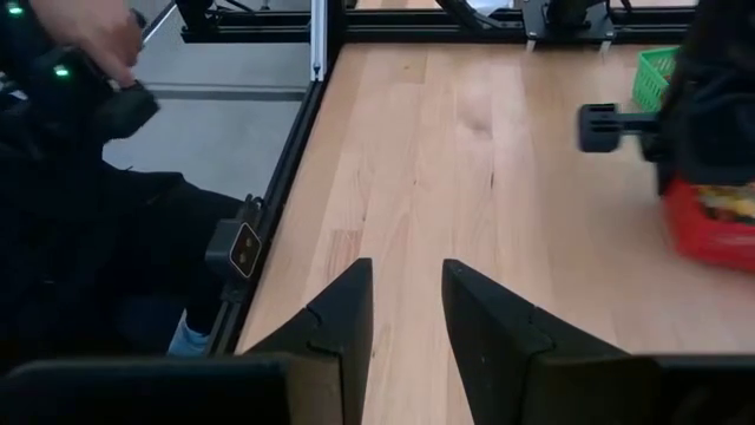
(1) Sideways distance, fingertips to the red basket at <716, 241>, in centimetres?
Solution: 28.5 centimetres right
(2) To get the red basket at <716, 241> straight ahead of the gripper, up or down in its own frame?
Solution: down
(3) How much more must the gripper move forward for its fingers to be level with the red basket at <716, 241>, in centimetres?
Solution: 20.4 centimetres
